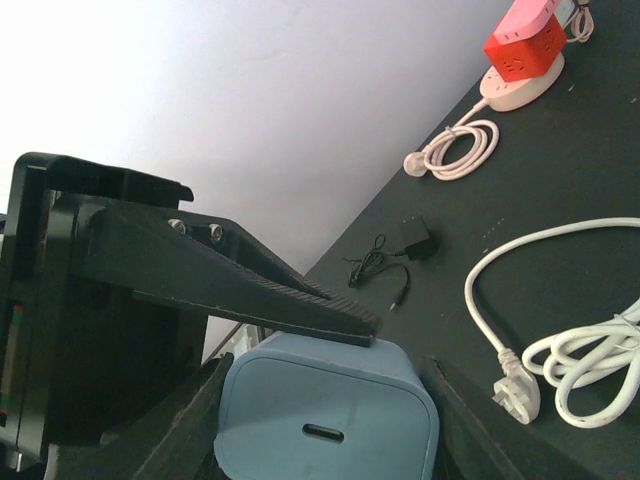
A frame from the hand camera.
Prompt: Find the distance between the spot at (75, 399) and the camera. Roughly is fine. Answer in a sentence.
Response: It's roughly 11 centimeters from the lens.

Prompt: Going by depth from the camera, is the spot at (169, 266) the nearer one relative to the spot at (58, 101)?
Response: yes

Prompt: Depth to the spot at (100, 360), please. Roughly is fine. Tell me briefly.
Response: Looks like 11 centimeters.

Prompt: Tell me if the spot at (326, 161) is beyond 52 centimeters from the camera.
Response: yes

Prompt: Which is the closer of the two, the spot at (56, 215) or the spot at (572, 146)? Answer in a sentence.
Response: I'd say the spot at (56, 215).

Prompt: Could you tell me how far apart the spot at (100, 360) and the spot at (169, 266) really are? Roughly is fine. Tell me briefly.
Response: Just about 4 centimeters.

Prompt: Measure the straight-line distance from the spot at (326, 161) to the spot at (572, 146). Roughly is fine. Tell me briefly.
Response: About 39 centimeters.

